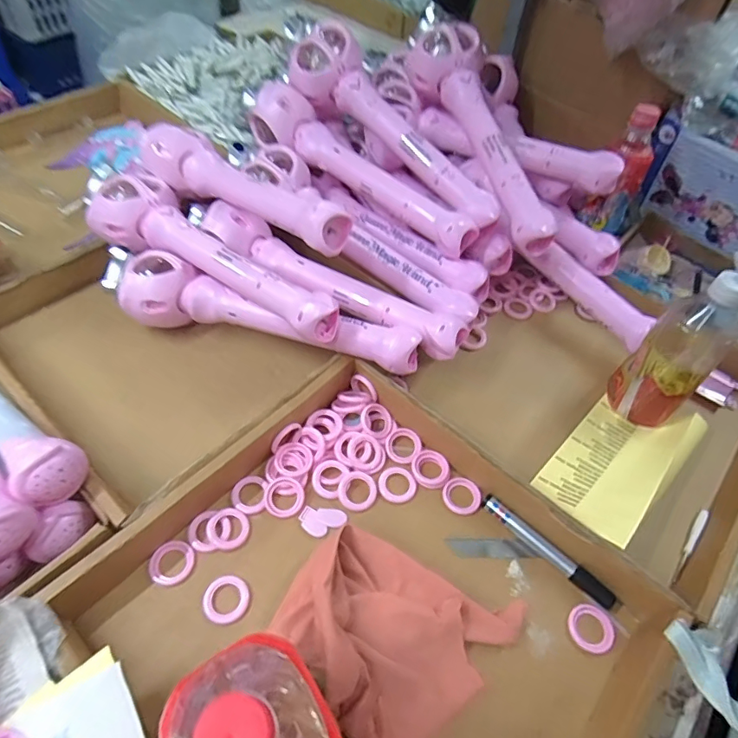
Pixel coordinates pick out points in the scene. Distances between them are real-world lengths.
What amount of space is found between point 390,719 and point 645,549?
0.927ft

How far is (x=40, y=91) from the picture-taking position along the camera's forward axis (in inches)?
66.88

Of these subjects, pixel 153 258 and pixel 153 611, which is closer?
pixel 153 611

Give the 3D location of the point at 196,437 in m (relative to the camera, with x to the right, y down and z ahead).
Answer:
(-0.183, 0.073, 0.519)

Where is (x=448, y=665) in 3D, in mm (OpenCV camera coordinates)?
(61, 230, 380)

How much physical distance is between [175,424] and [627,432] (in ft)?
1.614

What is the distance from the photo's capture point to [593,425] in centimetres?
54.0

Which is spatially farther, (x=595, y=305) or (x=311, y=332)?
(x=595, y=305)

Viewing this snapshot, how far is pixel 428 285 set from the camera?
0.550 m

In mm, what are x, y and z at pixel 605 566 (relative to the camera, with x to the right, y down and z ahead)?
(202, 168, 419)

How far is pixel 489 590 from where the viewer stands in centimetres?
43.4

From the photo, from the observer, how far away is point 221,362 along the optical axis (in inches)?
22.29

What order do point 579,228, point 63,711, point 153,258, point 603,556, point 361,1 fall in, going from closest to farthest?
point 63,711, point 603,556, point 153,258, point 579,228, point 361,1

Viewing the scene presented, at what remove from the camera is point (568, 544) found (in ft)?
1.439

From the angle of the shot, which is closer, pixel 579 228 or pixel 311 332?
pixel 311 332

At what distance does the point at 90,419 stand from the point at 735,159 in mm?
815

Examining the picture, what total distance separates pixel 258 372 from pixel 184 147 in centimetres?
29.7

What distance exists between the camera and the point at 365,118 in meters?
0.616

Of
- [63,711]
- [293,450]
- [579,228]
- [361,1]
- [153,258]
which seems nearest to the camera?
[63,711]

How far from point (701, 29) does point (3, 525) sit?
840 mm

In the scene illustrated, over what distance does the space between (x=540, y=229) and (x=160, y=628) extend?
527 millimetres

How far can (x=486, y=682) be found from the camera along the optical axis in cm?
38.6

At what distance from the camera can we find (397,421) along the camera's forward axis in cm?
52.6
